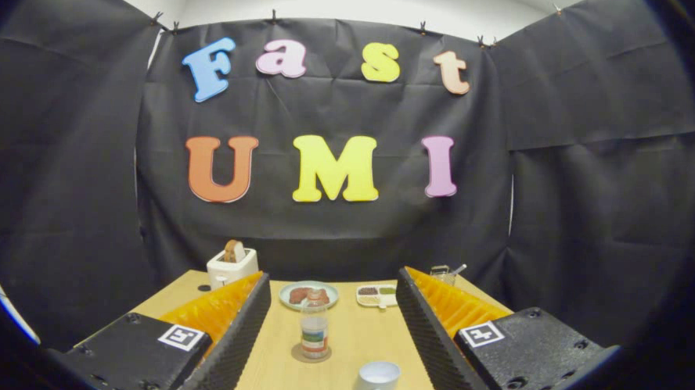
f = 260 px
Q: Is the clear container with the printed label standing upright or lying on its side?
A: Standing upright
Q: What's the distance from my viewpoint to point (326, 160)?
A: 100.5 cm
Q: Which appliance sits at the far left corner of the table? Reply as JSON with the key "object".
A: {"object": "toaster"}
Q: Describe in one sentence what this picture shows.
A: A two-fingered gripper on each side faces a wooden table set with food and tableware, in front of black cloth decorated with colourful letters spelling "Fast UMI".
Q: Estimate the camera's range to the small white divided tray seen at (376, 295).
A: 81.6 cm
